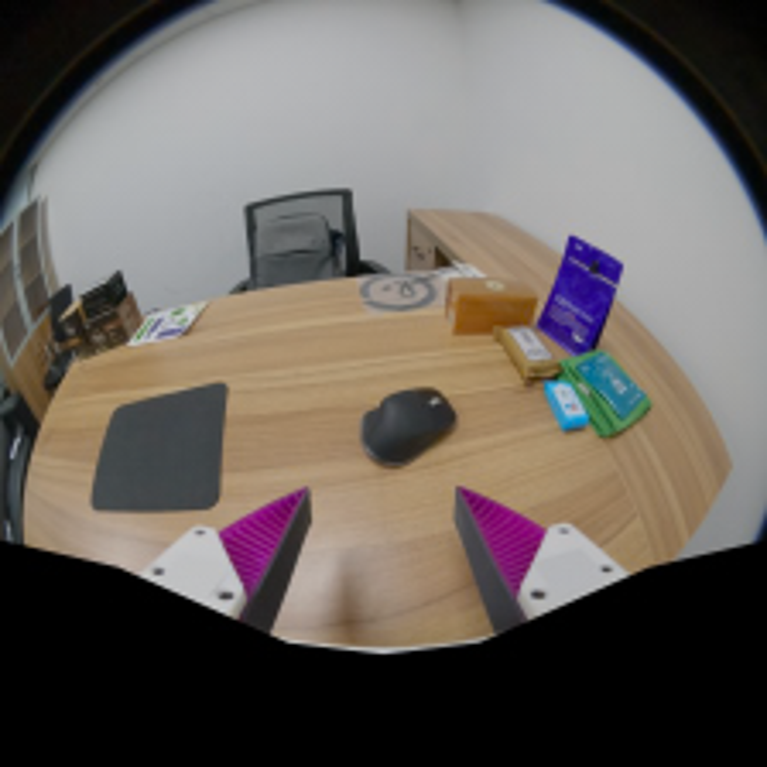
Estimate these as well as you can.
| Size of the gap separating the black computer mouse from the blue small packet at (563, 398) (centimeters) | 15 centimeters |
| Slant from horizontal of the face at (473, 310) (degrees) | 88 degrees |
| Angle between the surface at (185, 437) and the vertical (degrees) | 90 degrees |
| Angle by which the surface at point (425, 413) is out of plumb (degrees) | 64 degrees |
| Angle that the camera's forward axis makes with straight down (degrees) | 45 degrees |
